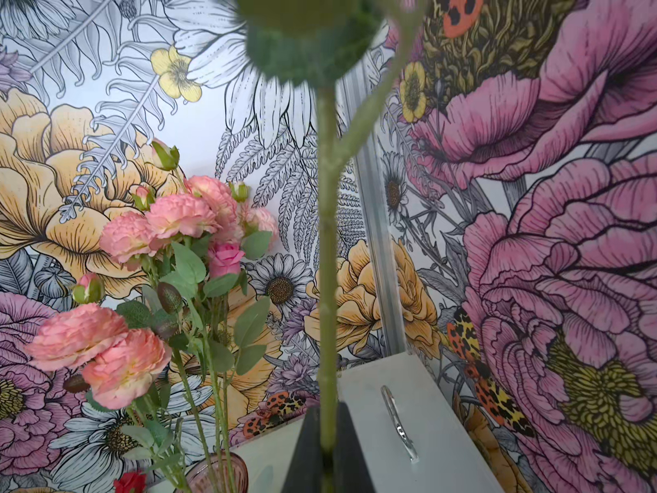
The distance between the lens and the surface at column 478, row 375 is 39.2 centimetres.
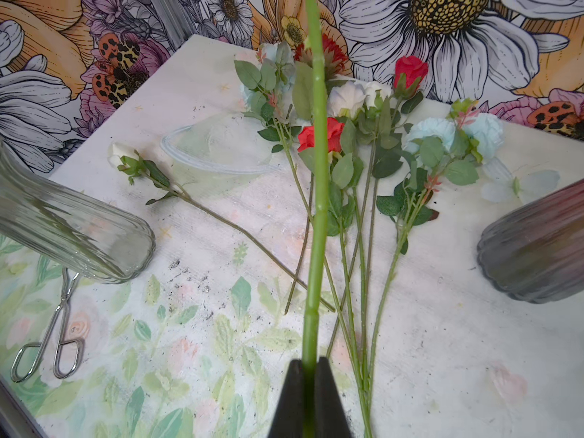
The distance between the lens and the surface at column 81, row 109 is 58.8 centimetres.
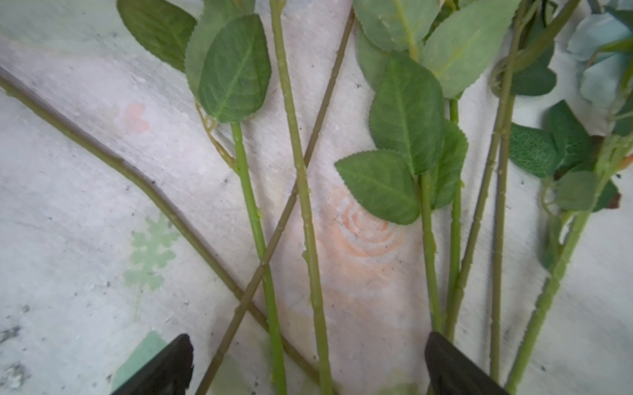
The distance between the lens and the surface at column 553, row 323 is 14.2 centimetres.
